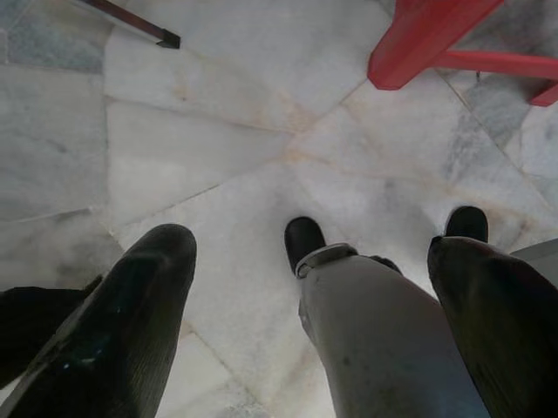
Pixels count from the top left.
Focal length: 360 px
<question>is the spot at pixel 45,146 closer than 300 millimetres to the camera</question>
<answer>No.</answer>
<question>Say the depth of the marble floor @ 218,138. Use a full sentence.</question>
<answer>In camera coordinates, the marble floor @ 218,138 has a depth of 624 millimetres.</answer>
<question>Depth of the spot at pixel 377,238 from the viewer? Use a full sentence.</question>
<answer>Along the camera's viewing axis, the spot at pixel 377,238 is 632 millimetres out.</answer>
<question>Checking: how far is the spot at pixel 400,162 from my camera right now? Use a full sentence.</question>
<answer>Looking through the camera, the spot at pixel 400,162 is about 626 millimetres away.</answer>
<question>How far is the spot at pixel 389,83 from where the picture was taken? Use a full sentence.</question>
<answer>Measured from the camera, the spot at pixel 389,83 is 591 millimetres away.</answer>
